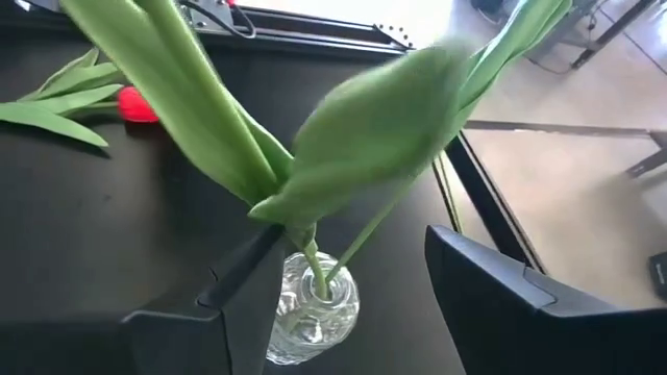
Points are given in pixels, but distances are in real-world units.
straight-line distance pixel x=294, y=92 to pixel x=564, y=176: 211.8 centimetres
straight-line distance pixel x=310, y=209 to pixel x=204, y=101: 4.1 centimetres
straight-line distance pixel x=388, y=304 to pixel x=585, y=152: 251.3 centimetres
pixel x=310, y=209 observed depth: 10.0 centimetres
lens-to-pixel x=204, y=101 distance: 7.9 centimetres
